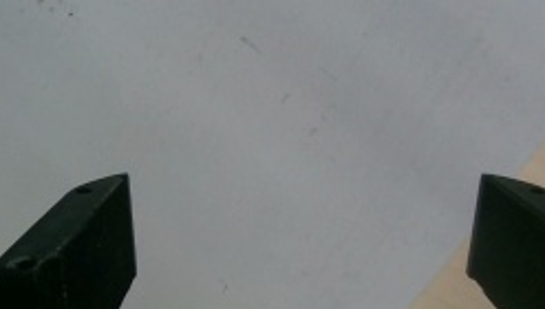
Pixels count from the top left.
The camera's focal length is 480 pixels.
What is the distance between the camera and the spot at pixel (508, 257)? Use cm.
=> It's about 9.0 centimetres away.
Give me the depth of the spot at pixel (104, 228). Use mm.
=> 88 millimetres.
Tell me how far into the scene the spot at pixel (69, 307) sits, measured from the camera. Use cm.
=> Looks like 7.2 centimetres.
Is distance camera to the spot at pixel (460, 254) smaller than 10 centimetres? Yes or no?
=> No.
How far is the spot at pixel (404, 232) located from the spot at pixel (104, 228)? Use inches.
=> About 9.5 inches, straight-line.
